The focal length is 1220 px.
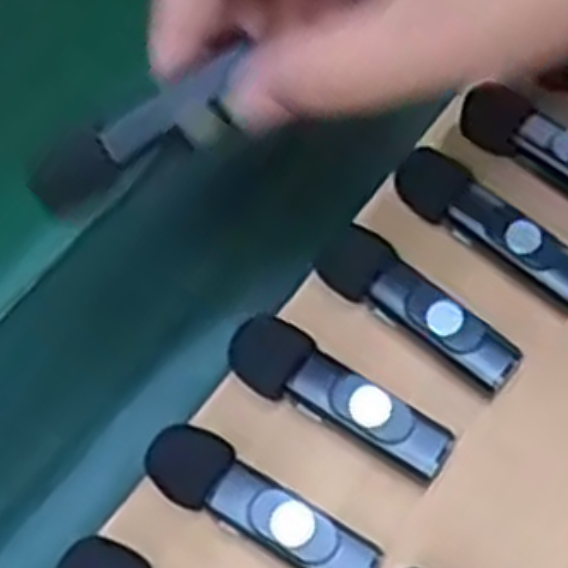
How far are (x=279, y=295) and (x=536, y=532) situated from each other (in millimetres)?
95

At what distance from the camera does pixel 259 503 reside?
1.021ft

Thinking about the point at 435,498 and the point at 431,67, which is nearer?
the point at 431,67

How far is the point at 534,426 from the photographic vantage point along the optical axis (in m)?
0.332

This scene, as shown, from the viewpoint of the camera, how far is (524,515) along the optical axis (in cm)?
32.3

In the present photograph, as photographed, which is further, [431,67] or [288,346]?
[288,346]

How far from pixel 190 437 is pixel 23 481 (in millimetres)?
49

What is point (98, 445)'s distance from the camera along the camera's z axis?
1.113 ft

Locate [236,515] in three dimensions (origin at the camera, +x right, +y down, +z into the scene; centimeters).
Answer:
(-1.2, 5.8, 31.5)

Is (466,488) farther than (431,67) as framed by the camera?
Yes

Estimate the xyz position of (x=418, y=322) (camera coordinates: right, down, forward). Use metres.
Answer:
(0.036, 0.010, 0.332)

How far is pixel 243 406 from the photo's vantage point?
334 millimetres

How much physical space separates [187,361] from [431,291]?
71mm

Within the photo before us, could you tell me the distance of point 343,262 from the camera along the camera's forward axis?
1.132 feet

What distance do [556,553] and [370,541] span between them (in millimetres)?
48

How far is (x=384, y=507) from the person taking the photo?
0.325m

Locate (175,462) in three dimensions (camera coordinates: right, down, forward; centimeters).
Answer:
(-2.8, 4.6, 32.3)

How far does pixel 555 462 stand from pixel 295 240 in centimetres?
9.4

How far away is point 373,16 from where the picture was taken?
267mm

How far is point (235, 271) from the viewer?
1.142ft

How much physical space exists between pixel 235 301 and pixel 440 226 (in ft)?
0.209
